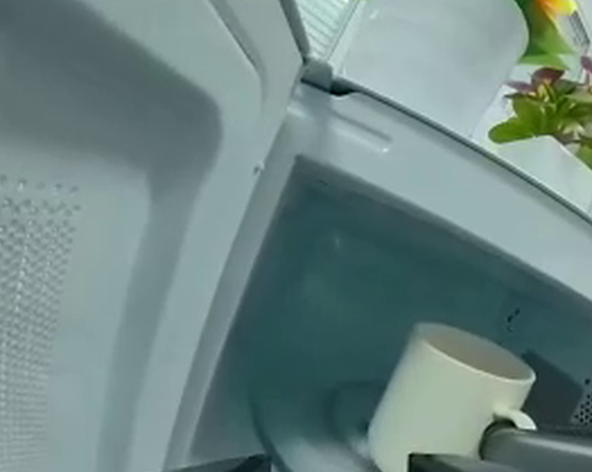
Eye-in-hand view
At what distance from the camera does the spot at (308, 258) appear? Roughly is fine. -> 39 cm
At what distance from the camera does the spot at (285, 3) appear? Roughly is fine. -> 8 cm
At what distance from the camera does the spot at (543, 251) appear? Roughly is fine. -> 13 cm
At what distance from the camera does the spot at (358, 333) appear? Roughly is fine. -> 39 cm
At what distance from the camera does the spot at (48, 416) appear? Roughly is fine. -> 7 cm
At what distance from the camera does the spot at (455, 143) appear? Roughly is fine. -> 13 cm
